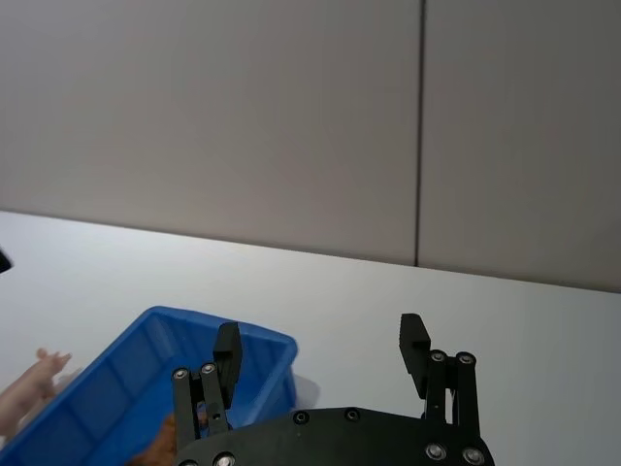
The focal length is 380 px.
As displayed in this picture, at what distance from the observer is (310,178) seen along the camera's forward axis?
0.522 metres

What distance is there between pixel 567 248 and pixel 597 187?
3.11 inches

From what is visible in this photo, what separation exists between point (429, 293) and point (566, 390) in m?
0.169

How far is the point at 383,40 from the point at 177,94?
297mm

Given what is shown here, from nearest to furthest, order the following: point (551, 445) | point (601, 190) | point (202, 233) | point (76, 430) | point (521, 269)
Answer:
point (551, 445) < point (76, 430) < point (601, 190) < point (521, 269) < point (202, 233)

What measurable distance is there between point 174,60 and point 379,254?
0.385m

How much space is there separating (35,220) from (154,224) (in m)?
0.295

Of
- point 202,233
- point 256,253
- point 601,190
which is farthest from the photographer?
point 202,233

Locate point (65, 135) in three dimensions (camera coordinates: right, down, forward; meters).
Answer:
(-0.429, -0.173, 0.668)

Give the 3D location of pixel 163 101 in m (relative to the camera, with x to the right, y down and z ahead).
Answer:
(-0.209, -0.191, 0.549)

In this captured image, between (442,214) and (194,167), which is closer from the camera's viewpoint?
(442,214)

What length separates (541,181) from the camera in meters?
0.408

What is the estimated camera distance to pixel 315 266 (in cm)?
54.6

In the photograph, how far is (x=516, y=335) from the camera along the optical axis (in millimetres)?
403

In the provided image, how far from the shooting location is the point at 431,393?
0.137m

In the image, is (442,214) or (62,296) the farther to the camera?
(62,296)

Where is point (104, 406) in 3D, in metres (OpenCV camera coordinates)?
(-0.191, 0.162, 0.355)

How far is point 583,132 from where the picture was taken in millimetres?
370

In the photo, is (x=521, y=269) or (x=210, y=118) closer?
(x=521, y=269)

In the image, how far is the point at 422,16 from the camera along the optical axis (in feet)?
1.215

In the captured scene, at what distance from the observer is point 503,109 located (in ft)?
1.267

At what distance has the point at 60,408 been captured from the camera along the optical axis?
12.49 inches

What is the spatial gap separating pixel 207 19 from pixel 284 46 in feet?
0.345
